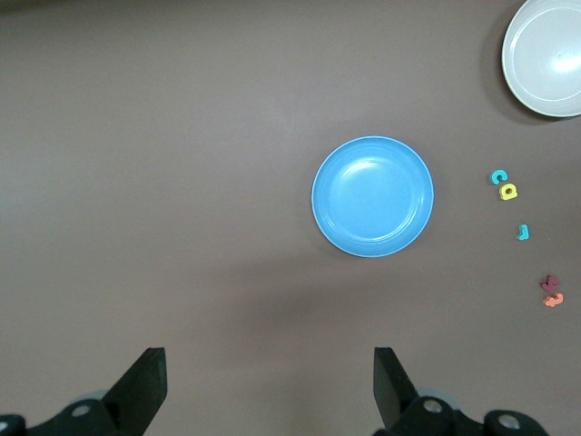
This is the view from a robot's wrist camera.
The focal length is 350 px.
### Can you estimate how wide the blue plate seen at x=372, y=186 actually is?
19.6 cm, roughly.

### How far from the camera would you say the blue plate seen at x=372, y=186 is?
It's roughly 58.6 cm from the lens.

